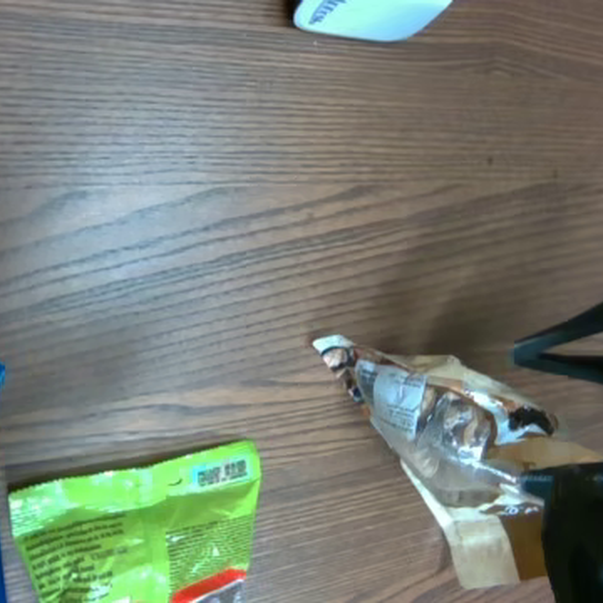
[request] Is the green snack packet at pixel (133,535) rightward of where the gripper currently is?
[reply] No.
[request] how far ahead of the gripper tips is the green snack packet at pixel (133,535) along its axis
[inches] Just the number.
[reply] 5.6
